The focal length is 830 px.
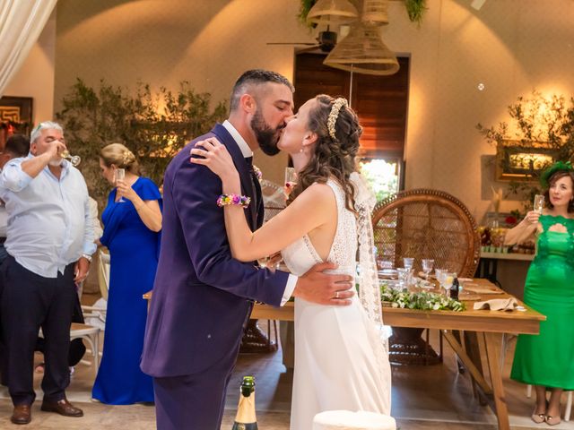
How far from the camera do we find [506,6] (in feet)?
35.1

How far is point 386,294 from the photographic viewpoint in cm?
471

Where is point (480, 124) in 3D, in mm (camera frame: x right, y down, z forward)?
(2473, -1165, 10680)

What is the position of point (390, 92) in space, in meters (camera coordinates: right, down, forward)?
(1.35, -1.59, 10.84)

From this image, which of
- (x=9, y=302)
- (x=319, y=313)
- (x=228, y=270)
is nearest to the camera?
(x=228, y=270)

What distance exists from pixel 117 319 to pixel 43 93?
627 centimetres

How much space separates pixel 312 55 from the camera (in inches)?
427

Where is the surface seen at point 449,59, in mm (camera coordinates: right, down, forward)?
(2084, -1993, 10688)

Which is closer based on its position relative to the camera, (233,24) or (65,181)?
(65,181)

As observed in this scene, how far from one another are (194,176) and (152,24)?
9.09 meters

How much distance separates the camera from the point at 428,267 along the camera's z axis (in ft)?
16.1

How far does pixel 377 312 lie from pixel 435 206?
370 centimetres

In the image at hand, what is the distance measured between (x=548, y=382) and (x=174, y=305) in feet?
12.2

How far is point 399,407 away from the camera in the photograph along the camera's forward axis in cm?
546

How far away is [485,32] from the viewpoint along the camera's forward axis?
10.7 meters

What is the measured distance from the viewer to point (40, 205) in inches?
187

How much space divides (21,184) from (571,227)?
3.44m

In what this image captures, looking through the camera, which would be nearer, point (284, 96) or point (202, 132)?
point (284, 96)

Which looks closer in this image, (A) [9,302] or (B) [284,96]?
(B) [284,96]

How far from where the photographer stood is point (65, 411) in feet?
16.0

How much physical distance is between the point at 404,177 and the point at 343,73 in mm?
1577

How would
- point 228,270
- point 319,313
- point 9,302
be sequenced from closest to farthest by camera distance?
point 228,270, point 319,313, point 9,302

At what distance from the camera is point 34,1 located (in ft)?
13.8
